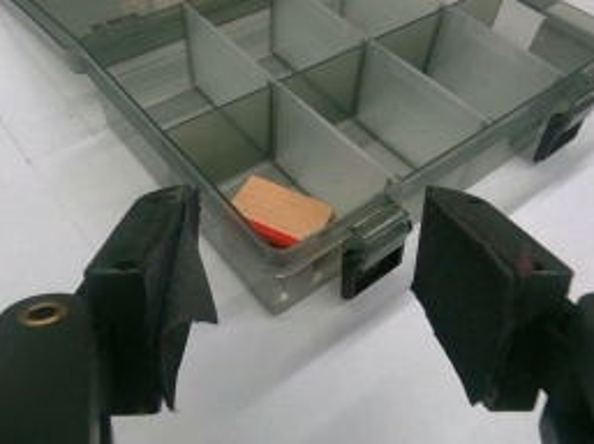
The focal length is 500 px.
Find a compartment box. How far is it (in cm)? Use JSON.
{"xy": [354, 91], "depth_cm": 22.2}
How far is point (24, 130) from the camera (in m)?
0.224
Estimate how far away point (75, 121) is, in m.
0.229
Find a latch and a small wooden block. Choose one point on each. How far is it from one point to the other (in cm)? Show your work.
Latch: pixel (375, 248), depth ≈ 16.3 cm
Small wooden block: pixel (287, 216), depth ≈ 18.3 cm
Offset across the image ≈ 3.1 cm
Depth offset = 18.3 − 16.3 = 2.0 cm
Distance = √(offset across the image² + depth offset²) = √(3.1² + 2.0²) = 3.7 cm
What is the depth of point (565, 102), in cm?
20.5
